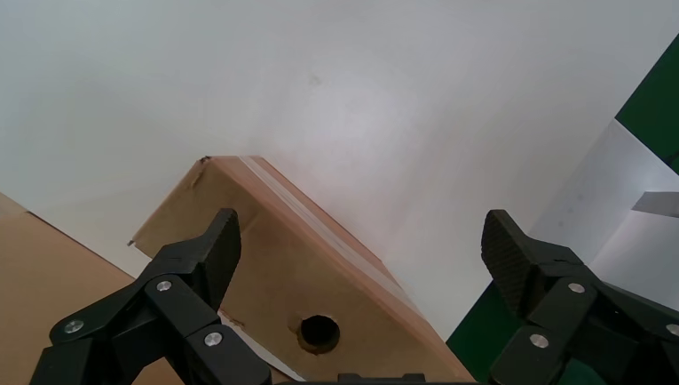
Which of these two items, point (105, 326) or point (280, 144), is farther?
point (280, 144)

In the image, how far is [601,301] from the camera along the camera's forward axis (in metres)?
0.10

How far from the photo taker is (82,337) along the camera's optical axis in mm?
89

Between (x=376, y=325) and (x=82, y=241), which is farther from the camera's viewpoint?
(x=82, y=241)

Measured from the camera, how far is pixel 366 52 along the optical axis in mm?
413

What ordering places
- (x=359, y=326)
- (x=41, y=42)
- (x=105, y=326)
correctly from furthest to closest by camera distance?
1. (x=41, y=42)
2. (x=359, y=326)
3. (x=105, y=326)

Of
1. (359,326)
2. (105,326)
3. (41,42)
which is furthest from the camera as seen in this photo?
(41,42)

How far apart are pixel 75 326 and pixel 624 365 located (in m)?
0.14

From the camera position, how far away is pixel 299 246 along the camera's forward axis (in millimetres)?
177

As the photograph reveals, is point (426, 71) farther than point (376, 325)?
Yes

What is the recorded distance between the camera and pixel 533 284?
12.1 centimetres

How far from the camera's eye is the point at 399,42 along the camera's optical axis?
0.42 m

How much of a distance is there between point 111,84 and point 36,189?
125 millimetres

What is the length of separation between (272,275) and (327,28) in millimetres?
305

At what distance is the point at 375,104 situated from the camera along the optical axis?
424 mm

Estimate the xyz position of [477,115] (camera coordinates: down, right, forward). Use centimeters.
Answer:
(-8.9, 16.0, 44.9)

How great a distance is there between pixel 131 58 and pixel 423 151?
0.32 m

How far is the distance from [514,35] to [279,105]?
0.28 metres

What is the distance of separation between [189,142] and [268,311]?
0.27m

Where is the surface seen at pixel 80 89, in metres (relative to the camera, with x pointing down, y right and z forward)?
(-0.098, -0.247, 0.366)

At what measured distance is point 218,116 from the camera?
39.4 centimetres

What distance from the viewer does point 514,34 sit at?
44.3 cm

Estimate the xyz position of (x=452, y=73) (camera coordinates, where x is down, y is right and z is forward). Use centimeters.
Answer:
(-13.3, 12.6, 43.5)
